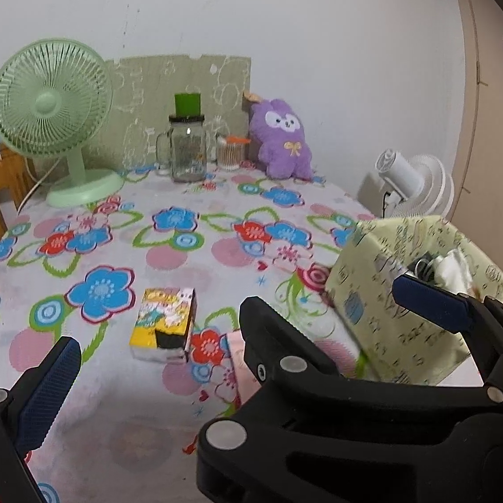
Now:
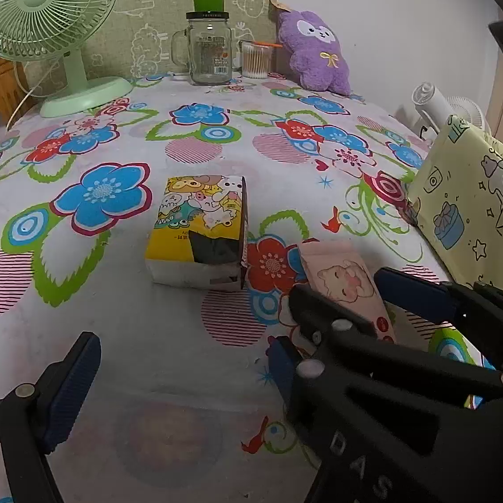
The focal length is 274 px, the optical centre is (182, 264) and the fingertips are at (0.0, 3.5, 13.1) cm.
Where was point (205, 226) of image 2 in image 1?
[165, 326]
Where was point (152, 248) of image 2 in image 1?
[133, 338]
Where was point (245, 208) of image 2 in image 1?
[193, 311]
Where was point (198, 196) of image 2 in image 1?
[163, 304]
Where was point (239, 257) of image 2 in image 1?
[184, 345]
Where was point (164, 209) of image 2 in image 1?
[141, 313]
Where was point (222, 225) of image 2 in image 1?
[175, 325]
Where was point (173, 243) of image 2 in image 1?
[145, 337]
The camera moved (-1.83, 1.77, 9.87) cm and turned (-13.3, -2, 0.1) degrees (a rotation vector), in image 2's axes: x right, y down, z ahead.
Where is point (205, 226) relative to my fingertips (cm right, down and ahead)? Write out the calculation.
Match in image 1: (165, 326)
Lens distortion: small
Corrected for the turn = (165, 326) rotated by (13.3, 2, -0.1) degrees = (175, 261)
Disparity in y = 261 − 226 = 35 px
Pixels from centre = 261 − 264 = -3 px
Depth = (focal length × move down − pixels from centre × move ahead) ÷ disparity = (274 × 1.77 − (-3) × 9.87) ÷ 35 = (484.98 − (-29.61)) ÷ 35 = 514.59 ÷ 35 = 14.7 cm
Right of the camera = (x − centre x) × depth ÷ focal length = (205 − 182) × 14.7 ÷ 274 = 1.2 cm
Down from the camera = (y − centre y) × depth ÷ focal length = (226 − 264) × 14.7 ÷ 274 = -2.0 cm
From the fingertips = (right, down, depth) − fingertips = (1.2, -2.0, 14.7) − (0.0, 3.5, 13.1) = (1.2, -5.5, 1.6) cm
Would closing now pinch that exact spot? no
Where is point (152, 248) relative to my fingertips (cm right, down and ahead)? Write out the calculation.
Match in image 1: (133, 338)
Lens distortion: too large to triangulate
Depth ≈ 13.3 cm
Right of the camera = (x − centre x) × depth ÷ focal length = (152 − 182) × 13.3 ÷ 274 = -1.5 cm
Down from the camera = (y − centre y) × depth ÷ focal length = (248 − 264) × 13.3 ÷ 274 = -0.8 cm
From the fingertips = (right, down, depth) − fingertips = (-1.5, -0.8, 13.3) − (0.0, 3.5, 13.1) = (-1.5, -4.3, 0.2) cm
Would closing now pinch that exact spot? no
